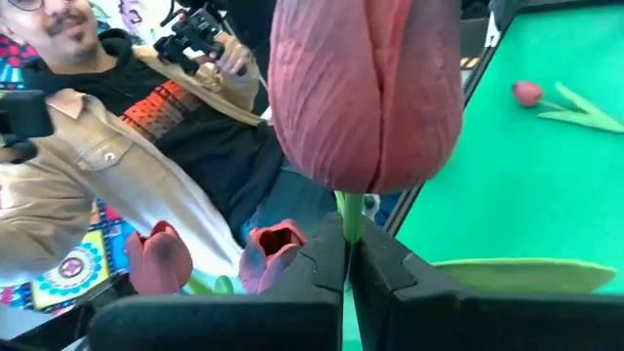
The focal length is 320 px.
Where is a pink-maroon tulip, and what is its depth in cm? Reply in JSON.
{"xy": [367, 97], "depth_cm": 7.3}
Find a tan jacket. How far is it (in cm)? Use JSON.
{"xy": [98, 161], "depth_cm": 62.6}
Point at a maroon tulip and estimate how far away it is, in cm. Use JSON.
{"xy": [159, 254], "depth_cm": 18.9}
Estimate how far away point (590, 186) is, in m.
0.401
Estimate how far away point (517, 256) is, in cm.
38.8
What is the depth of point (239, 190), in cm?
78.6
